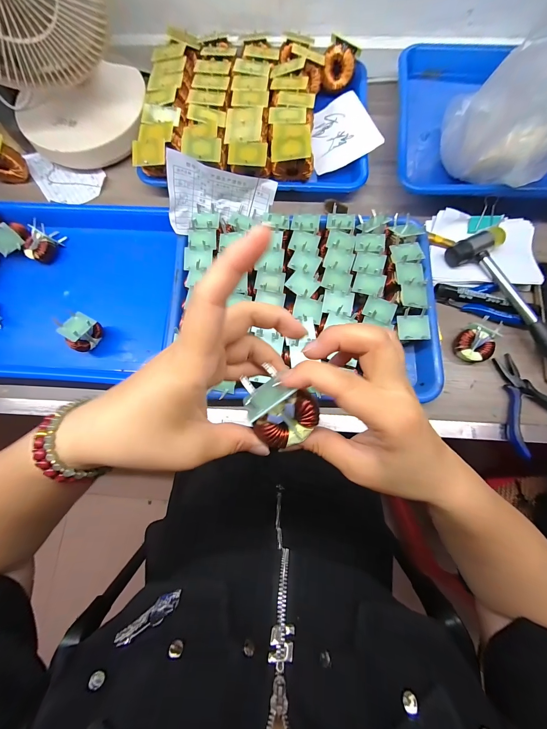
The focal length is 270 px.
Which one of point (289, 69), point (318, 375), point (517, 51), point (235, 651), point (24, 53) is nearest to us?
point (318, 375)

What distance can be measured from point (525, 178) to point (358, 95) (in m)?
0.275

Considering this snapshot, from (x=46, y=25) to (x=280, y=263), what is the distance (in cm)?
35.1

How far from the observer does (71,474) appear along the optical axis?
147 mm

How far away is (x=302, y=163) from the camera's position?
359 millimetres

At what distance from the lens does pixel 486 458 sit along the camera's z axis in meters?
0.660

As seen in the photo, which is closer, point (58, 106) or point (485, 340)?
point (485, 340)

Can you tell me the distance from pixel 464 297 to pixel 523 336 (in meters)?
0.087

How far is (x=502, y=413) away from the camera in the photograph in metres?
0.327

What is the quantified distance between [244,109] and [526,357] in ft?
1.621

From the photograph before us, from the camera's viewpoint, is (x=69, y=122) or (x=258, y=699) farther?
(x=69, y=122)

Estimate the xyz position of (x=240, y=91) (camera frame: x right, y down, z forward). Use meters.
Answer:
(-0.045, -0.377, 0.376)

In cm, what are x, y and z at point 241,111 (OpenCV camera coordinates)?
(-4.3, -34.4, 37.0)

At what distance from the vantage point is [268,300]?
332 millimetres

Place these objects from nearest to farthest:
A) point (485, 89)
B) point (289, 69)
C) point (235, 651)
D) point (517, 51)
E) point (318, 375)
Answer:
1. point (318, 375)
2. point (235, 651)
3. point (517, 51)
4. point (485, 89)
5. point (289, 69)

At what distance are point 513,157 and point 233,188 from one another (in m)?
0.330

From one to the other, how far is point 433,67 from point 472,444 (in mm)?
749

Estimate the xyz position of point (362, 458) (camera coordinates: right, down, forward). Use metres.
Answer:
(0.055, 0.058, 0.167)

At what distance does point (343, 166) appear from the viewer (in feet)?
1.306

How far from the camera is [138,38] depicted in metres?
0.439

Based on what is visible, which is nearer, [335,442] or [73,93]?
[335,442]

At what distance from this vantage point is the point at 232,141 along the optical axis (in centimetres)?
36.0

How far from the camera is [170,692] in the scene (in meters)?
0.148
